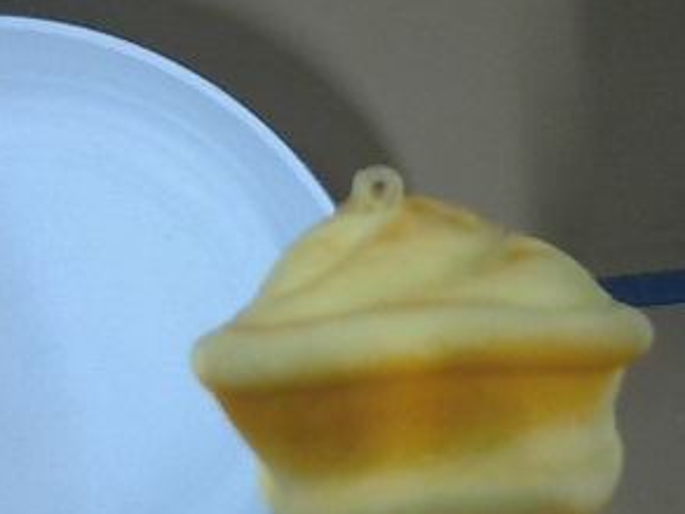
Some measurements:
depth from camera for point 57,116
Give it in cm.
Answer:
29.3 centimetres.
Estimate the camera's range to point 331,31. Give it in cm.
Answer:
28.6 centimetres.
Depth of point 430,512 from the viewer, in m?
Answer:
0.131 metres.
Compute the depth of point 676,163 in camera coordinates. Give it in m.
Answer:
0.294 metres.
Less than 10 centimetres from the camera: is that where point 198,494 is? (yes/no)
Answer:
No.
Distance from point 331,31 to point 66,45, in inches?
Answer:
2.7 inches.
